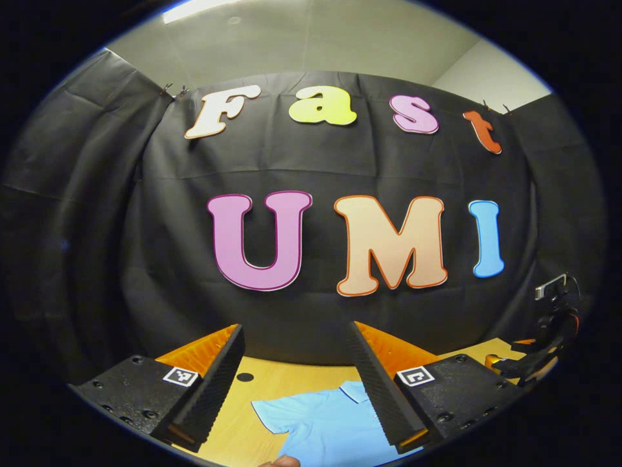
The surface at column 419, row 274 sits 0.502 m from the camera.
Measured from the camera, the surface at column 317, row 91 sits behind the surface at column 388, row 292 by 0.091 m.
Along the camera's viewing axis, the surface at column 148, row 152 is 0.575 m out.
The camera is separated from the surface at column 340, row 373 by 0.500 m.
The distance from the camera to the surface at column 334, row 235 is 0.540 m.
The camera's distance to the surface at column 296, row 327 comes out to 0.540 m.
